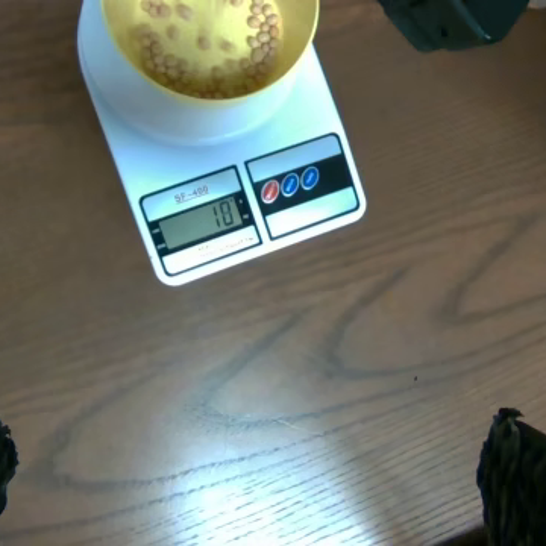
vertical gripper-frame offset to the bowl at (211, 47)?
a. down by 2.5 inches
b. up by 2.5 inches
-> b. up by 2.5 inches
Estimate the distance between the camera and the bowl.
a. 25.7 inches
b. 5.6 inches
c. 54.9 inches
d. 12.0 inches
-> d. 12.0 inches
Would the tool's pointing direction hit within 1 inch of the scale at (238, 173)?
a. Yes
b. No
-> a. Yes
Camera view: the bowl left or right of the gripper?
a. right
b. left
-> b. left
